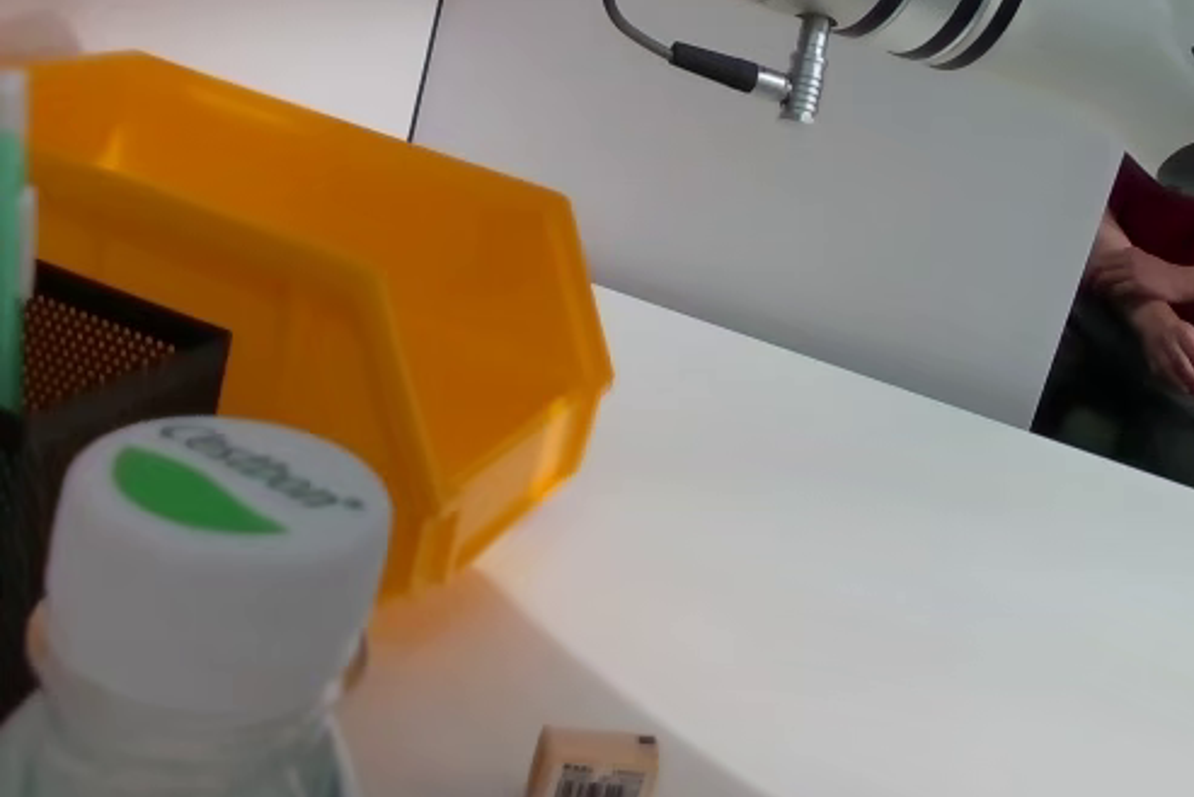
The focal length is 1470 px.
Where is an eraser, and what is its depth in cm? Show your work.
Location: (594, 776)
Edge pixels: (529, 773), (657, 773)
Apparent size = 657 - 529 = 128 px
Physical size ≈ 3.4 cm
Depth = focal length * physical size / apparent size = 1470 * 3.4 / 128 = 39.0 cm
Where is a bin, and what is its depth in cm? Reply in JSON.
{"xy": [366, 316], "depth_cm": 41.2}
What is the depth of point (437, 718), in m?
0.427
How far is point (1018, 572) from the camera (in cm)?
63.3
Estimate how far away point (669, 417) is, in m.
0.696
